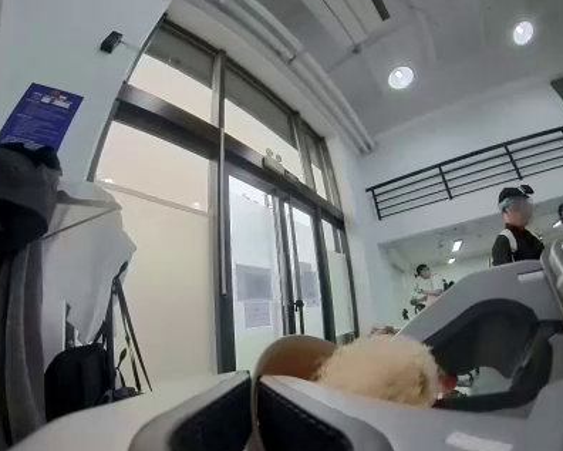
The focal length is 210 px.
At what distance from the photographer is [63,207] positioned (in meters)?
0.44

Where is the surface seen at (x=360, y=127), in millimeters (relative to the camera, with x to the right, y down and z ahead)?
(1657, -2075, 4424)

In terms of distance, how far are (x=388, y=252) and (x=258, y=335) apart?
14.008 feet

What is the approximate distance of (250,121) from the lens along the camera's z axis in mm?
2614

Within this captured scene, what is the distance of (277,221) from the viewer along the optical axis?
88.65 inches

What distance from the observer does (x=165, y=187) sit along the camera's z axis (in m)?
1.41

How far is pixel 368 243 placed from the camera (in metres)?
3.73

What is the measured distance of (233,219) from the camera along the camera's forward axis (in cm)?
177.9

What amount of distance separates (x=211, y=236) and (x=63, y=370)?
130.9 centimetres

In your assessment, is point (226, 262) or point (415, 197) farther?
point (415, 197)

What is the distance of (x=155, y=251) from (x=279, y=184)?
158.9 cm

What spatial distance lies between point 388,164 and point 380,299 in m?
2.99

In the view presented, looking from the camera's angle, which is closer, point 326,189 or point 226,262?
point 226,262

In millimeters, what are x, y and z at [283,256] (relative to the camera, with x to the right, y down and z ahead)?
(25, 309, 2135)

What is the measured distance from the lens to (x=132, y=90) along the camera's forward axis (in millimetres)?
1270

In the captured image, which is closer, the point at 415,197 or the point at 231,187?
the point at 231,187

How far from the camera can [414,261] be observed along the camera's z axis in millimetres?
5017
